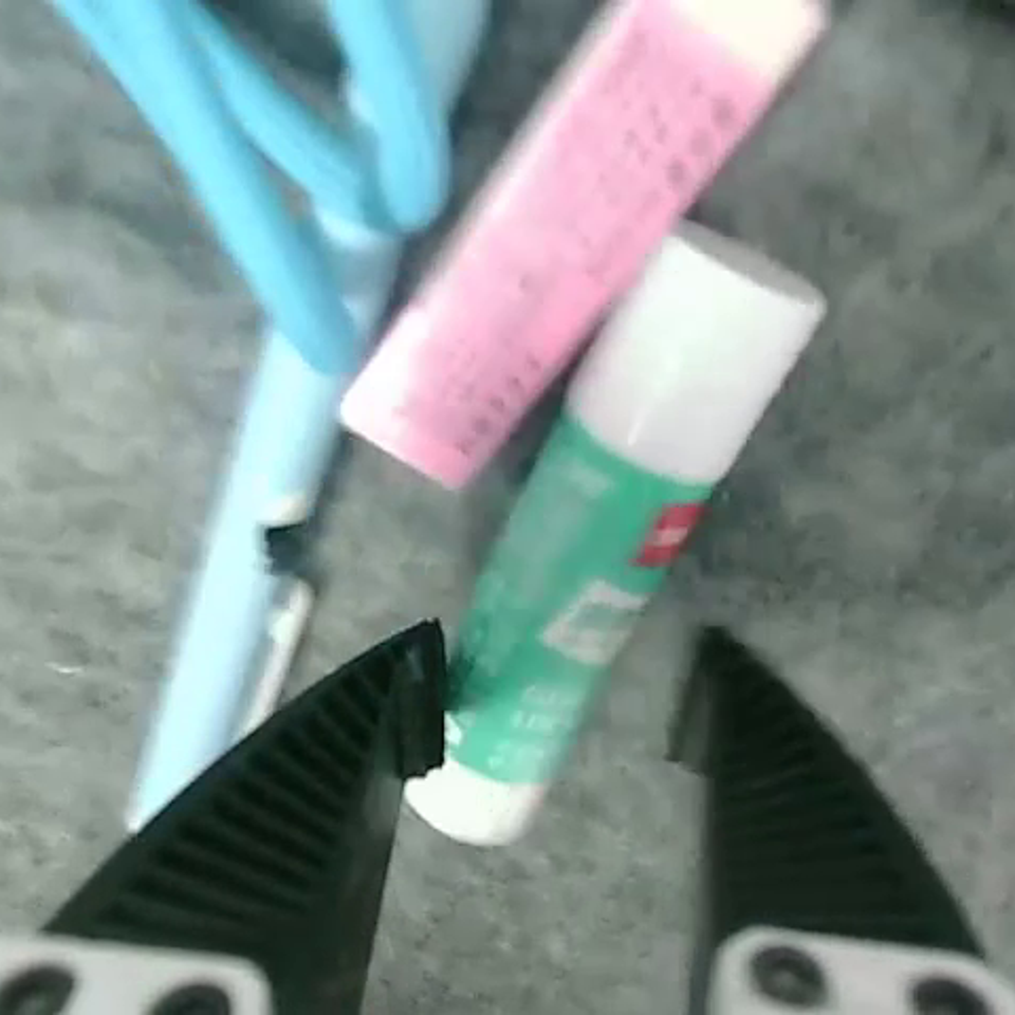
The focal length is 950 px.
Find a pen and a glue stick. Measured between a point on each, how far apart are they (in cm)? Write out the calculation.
Pen: at (235, 571), depth ≈ 14.0 cm
Glue stick: at (648, 445), depth ≈ 11.6 cm
Difference in the image plane ≈ 6.0 cm
Depth difference = 14.0 − 11.6 = 2.4 cm
Distance = √(difference in the image plane² + depth difference²) = √(6.0² + 2.4²) = 6.5 cm
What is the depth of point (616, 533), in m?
0.123
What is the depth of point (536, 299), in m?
0.114
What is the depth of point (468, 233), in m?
0.113
